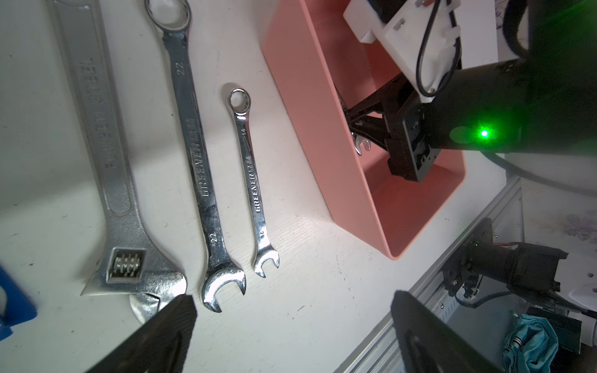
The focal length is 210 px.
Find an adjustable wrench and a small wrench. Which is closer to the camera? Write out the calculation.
Adjustable wrench: pixel (135, 271), depth ~ 16.1 cm
Small wrench: pixel (266, 251), depth ~ 21.8 cm
Compare the depths: 16.1 < 21.8
Closer: adjustable wrench
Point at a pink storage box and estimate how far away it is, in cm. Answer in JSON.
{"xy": [363, 206], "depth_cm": 18.7}
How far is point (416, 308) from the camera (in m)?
0.08
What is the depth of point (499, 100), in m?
0.13
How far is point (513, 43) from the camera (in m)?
0.10
